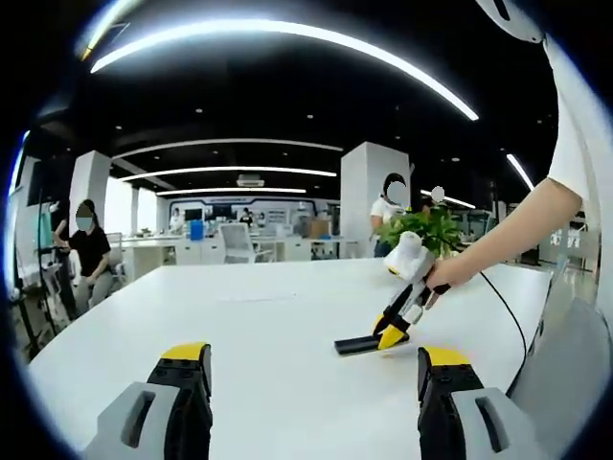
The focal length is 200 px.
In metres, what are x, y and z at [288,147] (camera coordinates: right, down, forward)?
(-0.531, -1.909, 3.513)

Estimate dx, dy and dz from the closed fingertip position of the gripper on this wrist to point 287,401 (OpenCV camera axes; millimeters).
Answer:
(-36, 156, 88)

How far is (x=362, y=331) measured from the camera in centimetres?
41.1

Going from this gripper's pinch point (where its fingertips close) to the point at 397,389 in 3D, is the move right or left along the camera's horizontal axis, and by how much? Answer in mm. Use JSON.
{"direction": "right", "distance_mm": 121}

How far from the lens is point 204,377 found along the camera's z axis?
7.1 cm

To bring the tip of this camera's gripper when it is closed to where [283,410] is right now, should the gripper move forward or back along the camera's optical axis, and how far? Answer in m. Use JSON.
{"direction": "forward", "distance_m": 0.070}

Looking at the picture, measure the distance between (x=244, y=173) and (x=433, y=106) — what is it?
4.230 m

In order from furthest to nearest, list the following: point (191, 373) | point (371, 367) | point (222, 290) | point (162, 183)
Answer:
1. point (162, 183)
2. point (222, 290)
3. point (371, 367)
4. point (191, 373)

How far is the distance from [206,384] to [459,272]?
0.347 m

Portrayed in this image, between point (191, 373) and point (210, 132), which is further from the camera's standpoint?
point (210, 132)

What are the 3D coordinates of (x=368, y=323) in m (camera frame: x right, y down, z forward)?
(0.122, 0.181, 0.445)

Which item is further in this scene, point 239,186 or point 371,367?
point 239,186

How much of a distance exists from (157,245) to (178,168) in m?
2.343

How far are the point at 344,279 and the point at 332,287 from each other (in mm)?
129

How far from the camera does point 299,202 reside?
4.919 meters

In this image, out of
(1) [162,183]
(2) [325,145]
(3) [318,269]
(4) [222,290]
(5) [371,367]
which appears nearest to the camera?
(5) [371,367]

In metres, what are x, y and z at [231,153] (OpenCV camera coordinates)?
(-1.699, -1.858, 3.474)

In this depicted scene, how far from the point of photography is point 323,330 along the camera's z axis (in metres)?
0.419

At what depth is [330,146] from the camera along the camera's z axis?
3.321m

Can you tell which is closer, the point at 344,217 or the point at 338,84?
the point at 338,84

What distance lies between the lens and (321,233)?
3.077 m

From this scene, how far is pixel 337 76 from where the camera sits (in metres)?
1.560

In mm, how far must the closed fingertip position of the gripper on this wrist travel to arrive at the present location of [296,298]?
503

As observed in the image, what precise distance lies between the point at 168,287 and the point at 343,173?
11.597 feet

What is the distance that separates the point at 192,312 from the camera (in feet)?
1.472

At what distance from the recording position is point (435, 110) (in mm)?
1852

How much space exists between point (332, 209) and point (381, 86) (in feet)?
10.486
